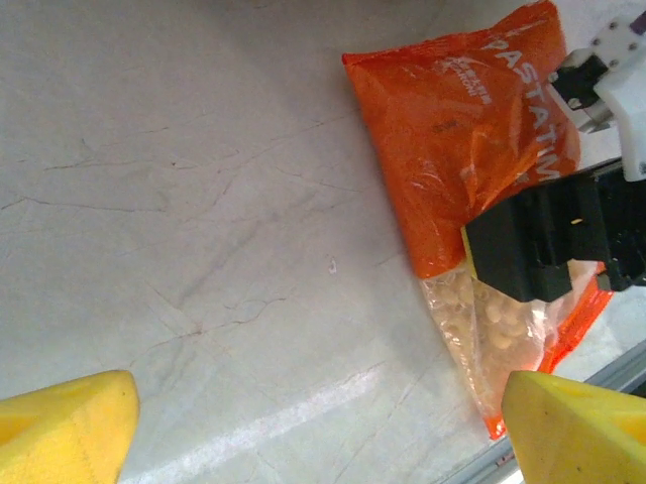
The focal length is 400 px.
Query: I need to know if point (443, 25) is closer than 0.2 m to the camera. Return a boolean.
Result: false
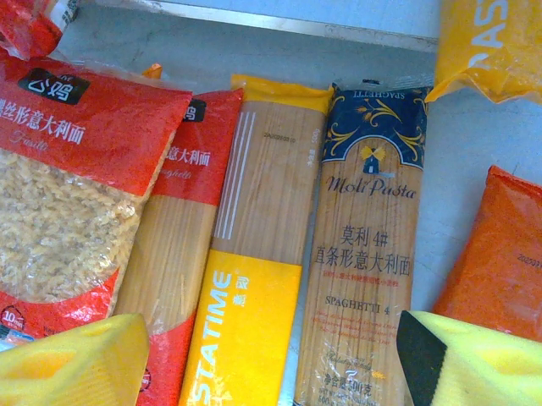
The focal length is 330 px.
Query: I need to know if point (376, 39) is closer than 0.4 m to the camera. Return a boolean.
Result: true
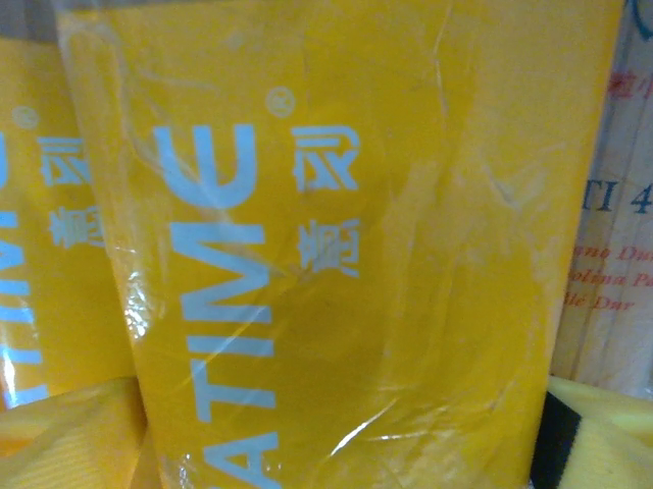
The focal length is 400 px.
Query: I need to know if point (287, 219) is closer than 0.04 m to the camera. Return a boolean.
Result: false
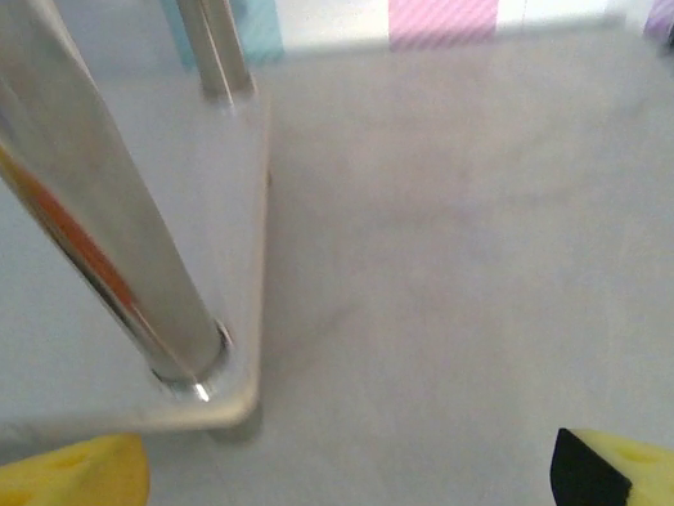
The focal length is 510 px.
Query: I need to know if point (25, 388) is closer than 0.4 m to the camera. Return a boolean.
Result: true
